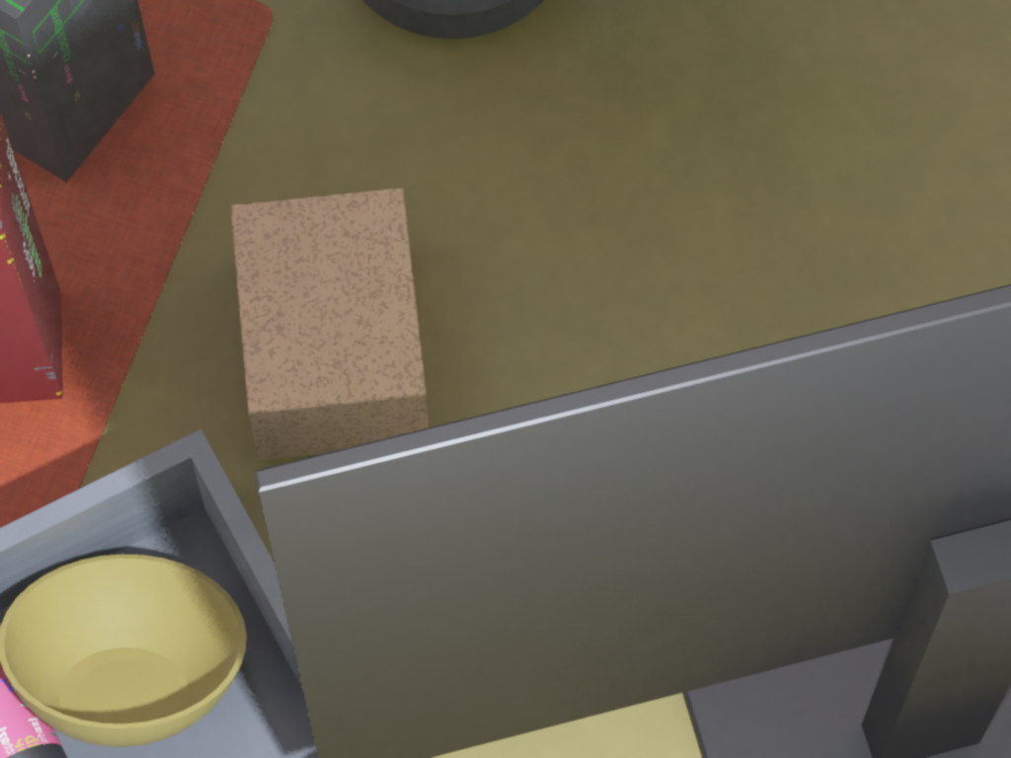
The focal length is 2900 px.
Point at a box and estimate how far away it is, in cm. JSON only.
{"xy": [328, 322], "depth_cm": 151.2}
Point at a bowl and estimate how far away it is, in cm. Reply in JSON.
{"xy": [122, 648], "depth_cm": 149.6}
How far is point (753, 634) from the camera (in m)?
1.29
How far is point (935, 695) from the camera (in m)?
1.37
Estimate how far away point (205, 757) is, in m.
1.48
